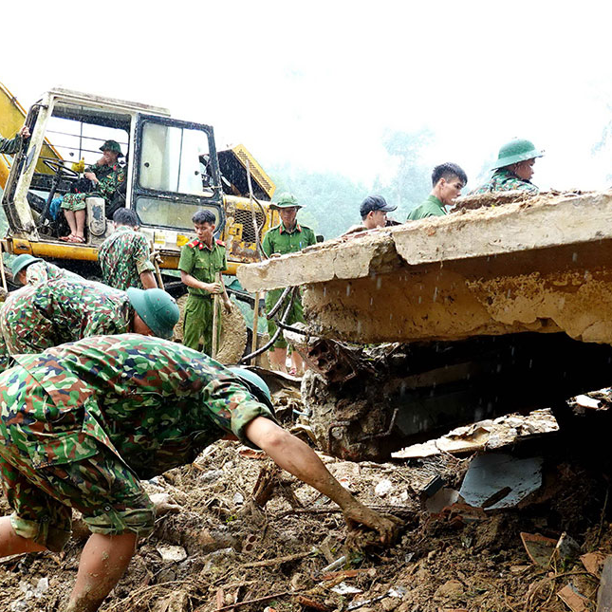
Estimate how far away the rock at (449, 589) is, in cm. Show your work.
Opposite edges: (434, 593), (464, 593)
Actual size ~ 10.8 cm
Size in pixels = 464 - 434 = 30 px
Focal length ~ 650 px
Depth = focal length * actual size / size in pixels = 650 * 10.8 / 30 = 234.0 cm
